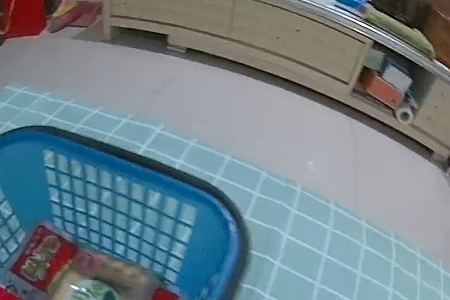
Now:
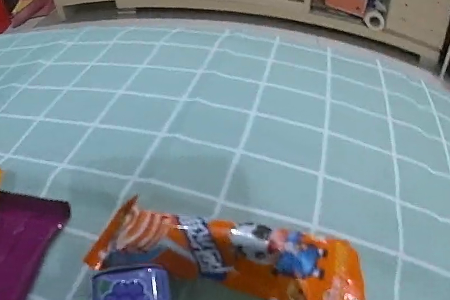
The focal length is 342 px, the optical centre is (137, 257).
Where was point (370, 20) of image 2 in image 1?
[400, 114]
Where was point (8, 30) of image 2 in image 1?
[43, 34]
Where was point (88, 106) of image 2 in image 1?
[329, 298]
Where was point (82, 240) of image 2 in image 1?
out of view
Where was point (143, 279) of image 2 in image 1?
out of view
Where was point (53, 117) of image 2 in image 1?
out of view
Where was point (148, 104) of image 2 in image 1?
out of view
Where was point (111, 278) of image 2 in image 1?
out of view
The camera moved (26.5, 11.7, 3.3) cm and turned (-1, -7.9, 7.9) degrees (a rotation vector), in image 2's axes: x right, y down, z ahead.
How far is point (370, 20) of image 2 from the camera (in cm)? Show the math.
Match in image 1: (400, 114)
Lens distortion: too large to triangulate
Depth ≈ 82.2 cm
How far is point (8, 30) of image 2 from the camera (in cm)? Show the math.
Match in image 1: (43, 34)
Lens distortion: too large to triangulate
Depth ≈ 147.9 cm
